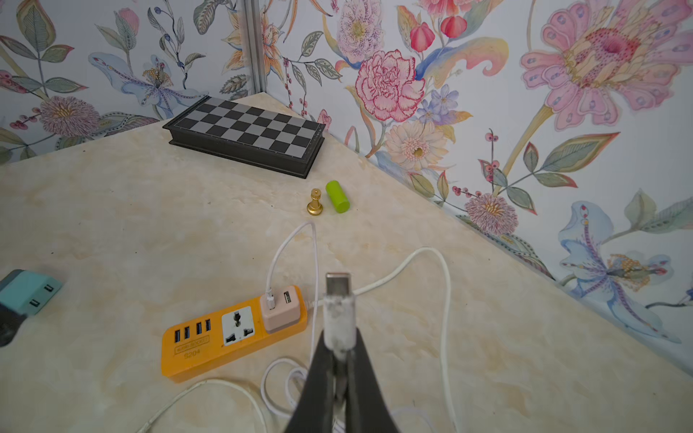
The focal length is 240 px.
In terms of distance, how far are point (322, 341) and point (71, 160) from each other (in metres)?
0.64

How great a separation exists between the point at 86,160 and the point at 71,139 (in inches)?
5.24

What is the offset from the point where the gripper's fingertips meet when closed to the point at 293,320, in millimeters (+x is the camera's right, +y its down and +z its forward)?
(-53, 73, 189)

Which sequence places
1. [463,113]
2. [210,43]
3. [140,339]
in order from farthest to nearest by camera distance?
1. [210,43]
2. [463,113]
3. [140,339]

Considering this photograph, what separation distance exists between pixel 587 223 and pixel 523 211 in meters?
0.08

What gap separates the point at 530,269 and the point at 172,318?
1.989 feet

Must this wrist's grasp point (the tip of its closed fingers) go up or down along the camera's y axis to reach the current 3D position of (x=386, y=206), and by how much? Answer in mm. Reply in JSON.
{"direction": "up", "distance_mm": 53}

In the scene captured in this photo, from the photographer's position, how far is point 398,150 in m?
0.55

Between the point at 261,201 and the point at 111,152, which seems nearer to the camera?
the point at 261,201

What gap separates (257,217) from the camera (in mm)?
434

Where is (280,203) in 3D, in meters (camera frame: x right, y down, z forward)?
(-0.111, -0.008, 0.463)

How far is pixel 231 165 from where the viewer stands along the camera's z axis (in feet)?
1.69

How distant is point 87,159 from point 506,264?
821 mm

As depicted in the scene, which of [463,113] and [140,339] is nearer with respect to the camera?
[140,339]

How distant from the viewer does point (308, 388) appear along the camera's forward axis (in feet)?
0.22

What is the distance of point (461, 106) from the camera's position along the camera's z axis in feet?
1.39

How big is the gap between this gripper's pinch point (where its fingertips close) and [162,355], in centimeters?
26.4

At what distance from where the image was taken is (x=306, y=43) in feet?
1.94

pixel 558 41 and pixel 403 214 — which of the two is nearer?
pixel 558 41

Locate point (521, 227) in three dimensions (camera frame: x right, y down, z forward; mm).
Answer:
(337, 33, 446)

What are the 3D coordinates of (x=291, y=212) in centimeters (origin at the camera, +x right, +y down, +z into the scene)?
(-8.7, 0.8, 45.2)

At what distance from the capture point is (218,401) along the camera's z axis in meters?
0.26

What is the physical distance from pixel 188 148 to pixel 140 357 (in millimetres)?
393

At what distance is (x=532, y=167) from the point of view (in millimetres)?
394

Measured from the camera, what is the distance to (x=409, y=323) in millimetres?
347

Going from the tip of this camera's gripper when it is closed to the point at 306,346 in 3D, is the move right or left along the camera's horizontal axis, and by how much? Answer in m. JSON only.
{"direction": "left", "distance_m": 0.041}

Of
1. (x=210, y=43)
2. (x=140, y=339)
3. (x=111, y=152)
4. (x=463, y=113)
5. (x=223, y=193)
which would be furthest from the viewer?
(x=210, y=43)
